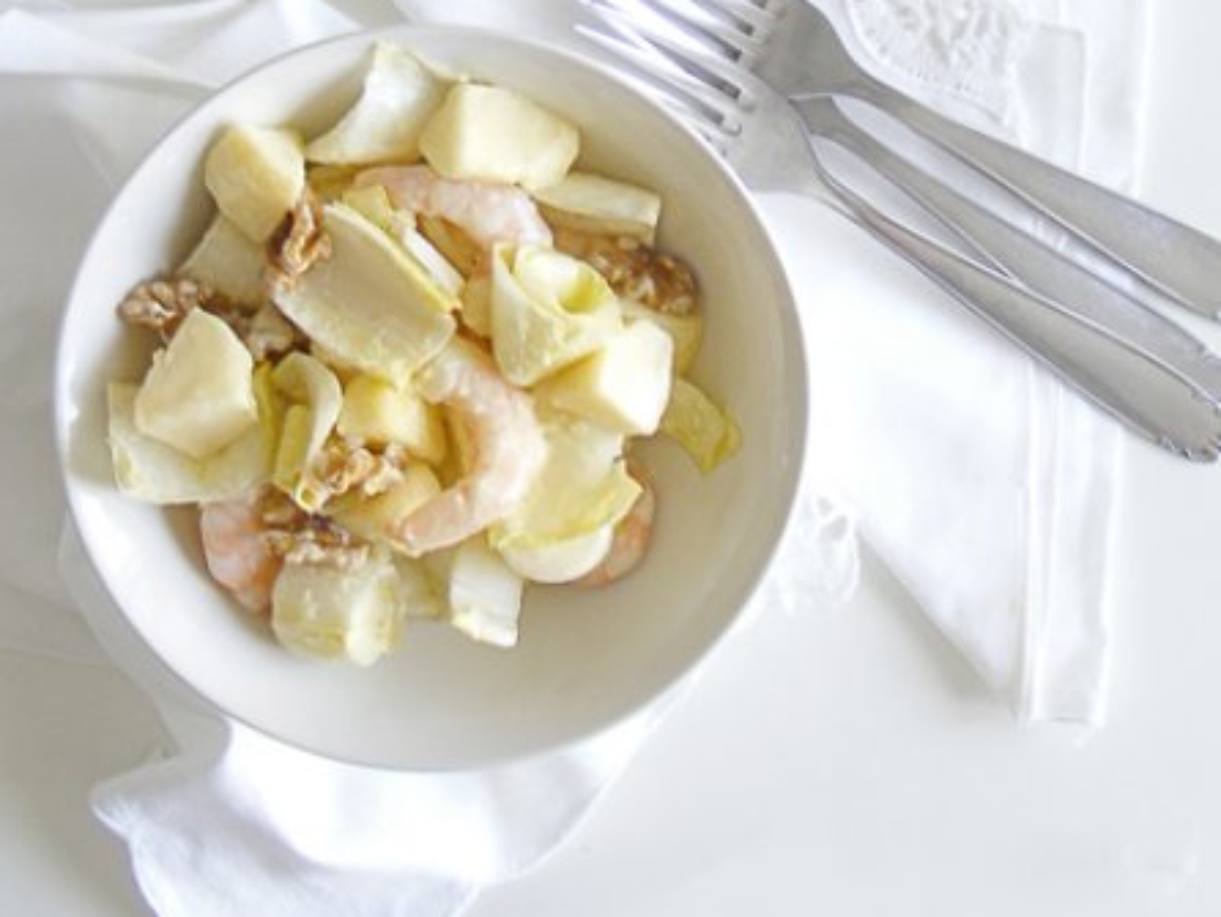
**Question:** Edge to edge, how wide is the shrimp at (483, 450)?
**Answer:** 2.7cm

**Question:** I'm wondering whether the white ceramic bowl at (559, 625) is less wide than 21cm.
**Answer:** Yes

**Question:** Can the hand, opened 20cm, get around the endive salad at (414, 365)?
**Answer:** Yes

